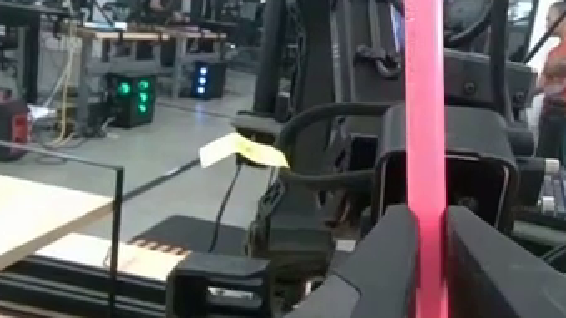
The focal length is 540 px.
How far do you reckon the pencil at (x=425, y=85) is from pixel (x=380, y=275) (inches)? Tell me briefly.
Straight-line distance, the pencil at (x=425, y=85) to pixel (x=380, y=275): 1.8 in.
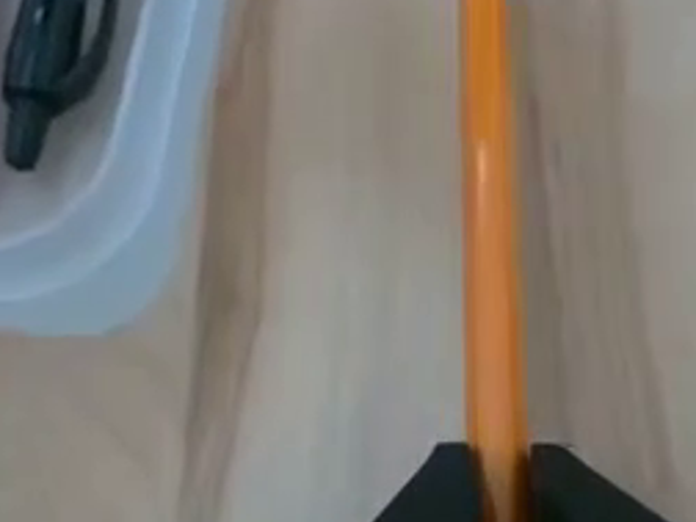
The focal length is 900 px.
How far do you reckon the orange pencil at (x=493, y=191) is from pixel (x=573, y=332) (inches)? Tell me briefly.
Straight-line distance, the orange pencil at (x=493, y=191) to pixel (x=573, y=332): 0.9 in.
